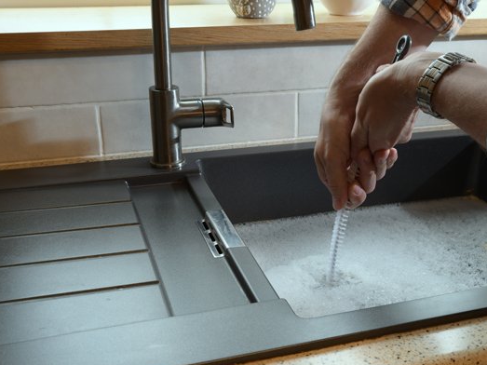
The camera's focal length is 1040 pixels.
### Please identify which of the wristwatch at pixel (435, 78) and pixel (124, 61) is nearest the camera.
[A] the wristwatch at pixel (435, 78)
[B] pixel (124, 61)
[A]

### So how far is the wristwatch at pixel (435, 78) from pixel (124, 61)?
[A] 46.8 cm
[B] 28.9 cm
[A]

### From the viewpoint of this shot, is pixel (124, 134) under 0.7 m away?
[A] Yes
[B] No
[B]

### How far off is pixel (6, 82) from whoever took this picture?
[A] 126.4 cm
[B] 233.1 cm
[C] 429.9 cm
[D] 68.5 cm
[A]

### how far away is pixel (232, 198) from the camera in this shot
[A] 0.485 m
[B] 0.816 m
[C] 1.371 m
[C]

